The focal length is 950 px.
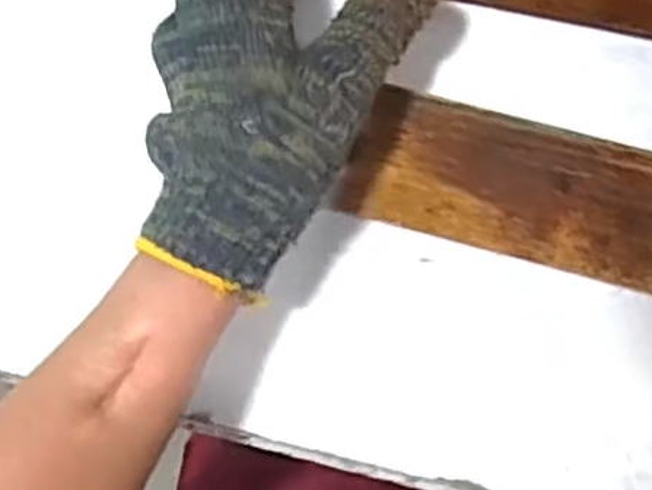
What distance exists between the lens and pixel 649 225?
1.255 ft

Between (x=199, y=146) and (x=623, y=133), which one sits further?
(x=623, y=133)

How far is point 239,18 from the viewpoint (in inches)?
12.72

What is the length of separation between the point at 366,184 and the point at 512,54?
0.08 meters

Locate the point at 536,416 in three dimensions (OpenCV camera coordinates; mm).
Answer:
(85, 69, 406)

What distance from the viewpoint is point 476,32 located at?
398 mm

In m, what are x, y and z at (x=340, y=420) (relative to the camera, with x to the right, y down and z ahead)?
(0.005, 0.073, 0.408)

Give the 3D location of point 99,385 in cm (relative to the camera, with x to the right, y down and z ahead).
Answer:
(-7.7, 4.8, 32.3)

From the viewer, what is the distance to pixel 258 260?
33.2cm

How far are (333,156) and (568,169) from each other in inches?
4.16

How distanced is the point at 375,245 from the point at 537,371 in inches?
3.25

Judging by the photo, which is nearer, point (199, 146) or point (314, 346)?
point (199, 146)

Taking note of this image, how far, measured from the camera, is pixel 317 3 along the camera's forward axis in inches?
15.26

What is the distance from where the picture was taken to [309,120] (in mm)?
321

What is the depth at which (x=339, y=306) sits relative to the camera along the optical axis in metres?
0.40

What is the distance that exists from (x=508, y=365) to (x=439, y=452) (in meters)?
0.05

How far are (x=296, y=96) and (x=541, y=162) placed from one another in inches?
4.48

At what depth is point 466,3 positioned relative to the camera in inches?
15.46

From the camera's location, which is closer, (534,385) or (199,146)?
(199,146)

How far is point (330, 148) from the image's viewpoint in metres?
0.33

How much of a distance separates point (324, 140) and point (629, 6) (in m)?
0.14
